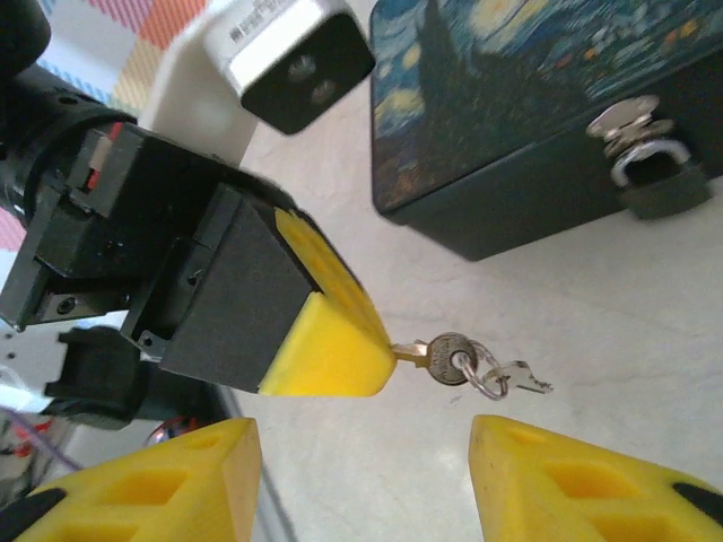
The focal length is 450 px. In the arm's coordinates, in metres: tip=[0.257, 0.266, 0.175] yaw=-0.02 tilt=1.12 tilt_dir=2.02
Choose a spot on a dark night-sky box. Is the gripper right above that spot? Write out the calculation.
Dark night-sky box: at (508, 102)
Spot straight below the gripper: (610, 468)
Error right in the picture: about 0.020 m (measured in the arm's xy plane; from this camera angle, the point appears left of the landing spot)
Error up in the picture: about 0.145 m
Picture right, in the arm's axes = (cos(yaw), sin(yaw)) = (cos(-0.02), sin(-0.02)) = (1.000, -0.020)
Picture up, in the arm's axes = (-sin(yaw), cos(yaw)) = (0.020, 1.000)
Move = error right * picture right + error up * picture up = 0.020 * (1.000, -0.020) + 0.145 * (0.020, 1.000) = (0.023, 0.145) m
New position = tip + move = (0.257, 0.266) + (0.023, 0.145) = (0.280, 0.411) m
Distance to move = sqrt(0.023^2 + 0.145^2) = 0.147 m
Lined up (within 0.02 m)? 0.147 >= 0.02, so no
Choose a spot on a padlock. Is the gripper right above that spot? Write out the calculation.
Padlock: at (650, 186)
Spot straight below the gripper: (610, 468)
Error right in the picture: about 0.054 m
Error up in the picture: about 0.108 m
Picture right, in the arm's axes = (cos(yaw), sin(yaw)) = (cos(-0.02), sin(-0.02)) = (1.000, -0.020)
Picture up, in the arm's axes = (-sin(yaw), cos(yaw)) = (0.020, 1.000)
Move = error right * picture right + error up * picture up = 0.054 * (1.000, -0.020) + 0.108 * (0.020, 1.000) = (0.056, 0.107) m
New position = tip + move = (0.257, 0.266) + (0.056, 0.107) = (0.313, 0.373) m
Distance to move = sqrt(0.056^2 + 0.107^2) = 0.121 m
Lined up (within 0.02 m)? 0.121 >= 0.02, so no
